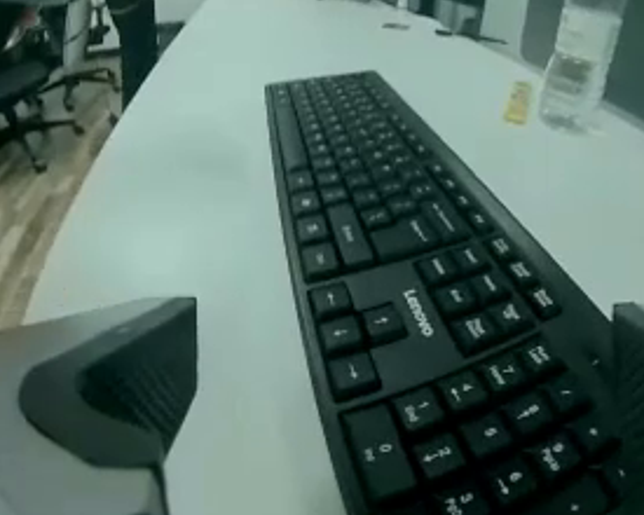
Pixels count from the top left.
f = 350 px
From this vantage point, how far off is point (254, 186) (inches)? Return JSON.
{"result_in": 10.8}
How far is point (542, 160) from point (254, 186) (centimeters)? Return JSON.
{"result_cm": 25.7}
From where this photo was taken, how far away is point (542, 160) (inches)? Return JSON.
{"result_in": 10.9}
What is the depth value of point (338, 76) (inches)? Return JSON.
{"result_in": 15.4}
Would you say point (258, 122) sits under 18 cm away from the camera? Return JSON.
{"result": false}
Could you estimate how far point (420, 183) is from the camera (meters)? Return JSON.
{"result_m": 0.235}
